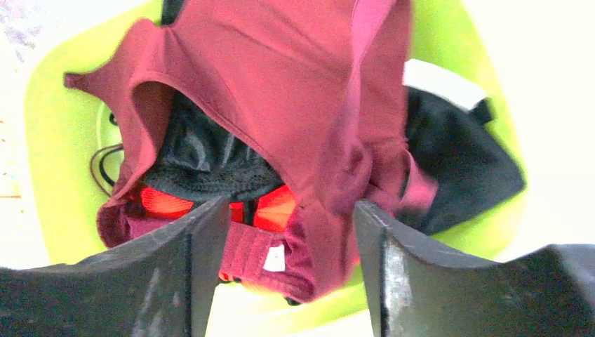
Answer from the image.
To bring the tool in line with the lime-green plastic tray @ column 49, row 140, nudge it left.
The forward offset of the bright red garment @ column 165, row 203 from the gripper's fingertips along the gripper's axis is 0.06m.
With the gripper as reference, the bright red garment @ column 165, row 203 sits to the left.
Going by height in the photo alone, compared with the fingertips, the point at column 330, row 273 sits lower.
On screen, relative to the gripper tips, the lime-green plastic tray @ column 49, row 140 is higher.
